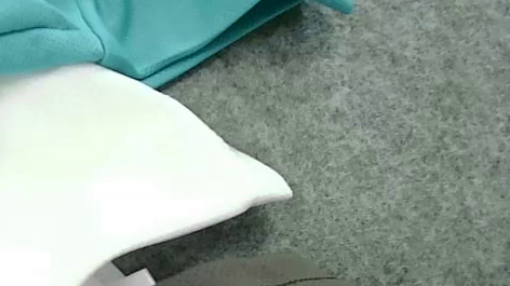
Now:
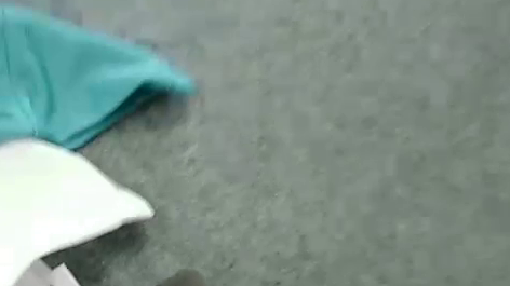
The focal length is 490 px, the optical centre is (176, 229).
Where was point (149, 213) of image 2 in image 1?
[285, 192]
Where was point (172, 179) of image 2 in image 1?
[306, 142]
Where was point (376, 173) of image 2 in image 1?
out of view
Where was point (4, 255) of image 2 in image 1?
[50, 253]
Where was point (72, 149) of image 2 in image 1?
[156, 87]
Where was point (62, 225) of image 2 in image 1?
[145, 205]
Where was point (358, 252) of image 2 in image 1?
out of view
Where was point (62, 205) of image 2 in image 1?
[144, 173]
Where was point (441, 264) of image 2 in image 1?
out of view
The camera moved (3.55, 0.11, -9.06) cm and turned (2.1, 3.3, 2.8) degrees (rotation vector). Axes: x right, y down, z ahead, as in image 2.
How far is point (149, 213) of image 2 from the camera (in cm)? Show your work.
Match in image 1: (285, 192)
Lens distortion: small
Corrected for the turn = (285, 192) rotated by (-2.1, -3.3, -2.8) degrees = (254, 206)
Parallax in x = 254 - 149 = 105 px
Pixels from centre = 254 - 176 = 78 px
Depth = (focal length * move right - pixels from centre * move ahead) / parallax = (490 * 3.55 - 78 * (-9.06)) / 105 = (1739.5 - (-706.68)) / 105 = 2446.18 / 105 = 23.3 cm
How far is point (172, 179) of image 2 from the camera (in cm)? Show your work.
Match in image 1: (306, 142)
Lens distortion: small
Corrected for the turn = (306, 142) rotated by (-2.1, -3.3, -2.8) degrees = (272, 156)
Parallax in x = 272 - 172 = 100 px
Pixels from centre = 272 - 176 = 96 px
Depth = (focal length * move right - pixels from centre * move ahead) / parallax = (490 * 3.55 - 96 * (-9.06)) / 100 = (1739.5 - (-869.76)) / 100 = 2609.26 / 100 = 26.1 cm
